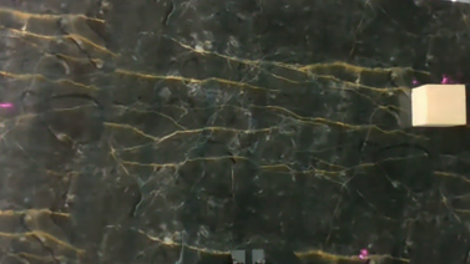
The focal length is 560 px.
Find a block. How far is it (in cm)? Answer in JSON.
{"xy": [436, 99], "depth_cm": 42.1}
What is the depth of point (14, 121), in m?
0.418
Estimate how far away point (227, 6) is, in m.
0.442
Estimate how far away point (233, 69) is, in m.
0.437
